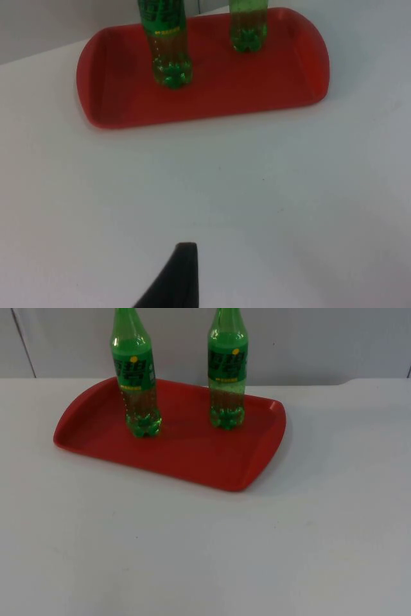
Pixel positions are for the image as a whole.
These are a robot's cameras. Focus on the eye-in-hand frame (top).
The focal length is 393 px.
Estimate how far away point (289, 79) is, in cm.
61.0
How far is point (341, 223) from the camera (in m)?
0.449
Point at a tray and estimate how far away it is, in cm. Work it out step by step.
Position in the image: (212, 93)
Edges: (76, 82), (328, 52)
Span in the image = sqrt((328 - 76)^2 + (82 - 52)^2) = 254 px
True span: about 38.4 cm
Depth = focal length * true span / span in the image = 393 * 38.4 / 254 = 59.4 cm
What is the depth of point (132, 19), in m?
0.736
